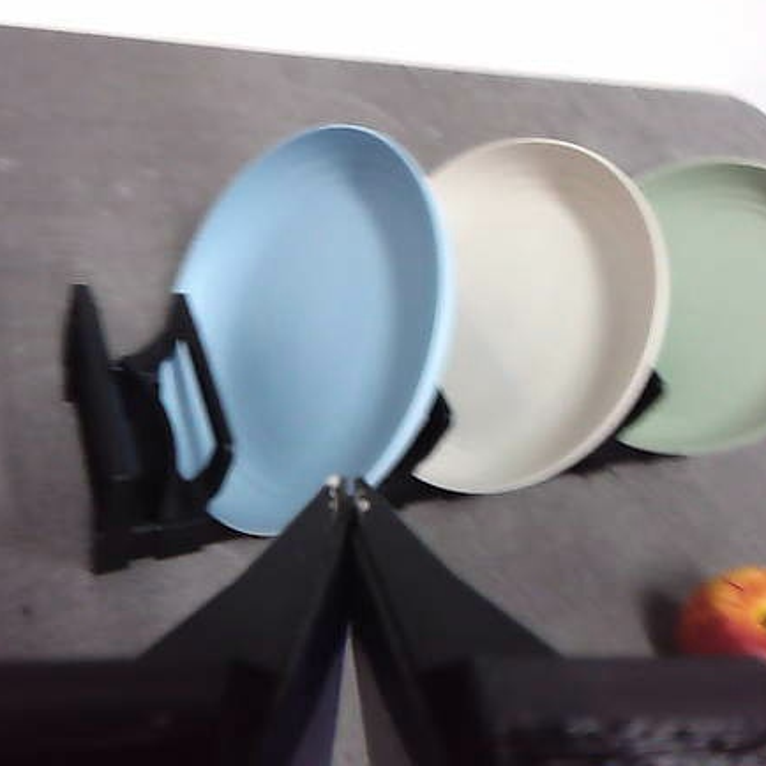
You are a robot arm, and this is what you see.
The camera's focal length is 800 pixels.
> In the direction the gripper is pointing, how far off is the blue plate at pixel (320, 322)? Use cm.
26.8 cm
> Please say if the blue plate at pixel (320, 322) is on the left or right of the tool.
left
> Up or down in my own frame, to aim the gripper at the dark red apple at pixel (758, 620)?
down
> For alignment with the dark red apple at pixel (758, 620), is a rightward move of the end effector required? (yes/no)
yes
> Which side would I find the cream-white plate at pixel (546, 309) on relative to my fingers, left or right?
right
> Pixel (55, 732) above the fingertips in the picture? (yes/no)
no
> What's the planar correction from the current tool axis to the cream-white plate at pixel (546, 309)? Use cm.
right: 11.1 cm, down: 6.7 cm
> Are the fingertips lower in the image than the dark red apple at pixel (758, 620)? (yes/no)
no
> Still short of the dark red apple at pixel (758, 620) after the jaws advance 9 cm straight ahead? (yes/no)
yes
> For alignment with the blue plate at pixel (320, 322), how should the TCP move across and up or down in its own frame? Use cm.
left: 1.3 cm, down: 6.0 cm
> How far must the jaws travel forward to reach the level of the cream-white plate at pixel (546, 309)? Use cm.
31.1 cm
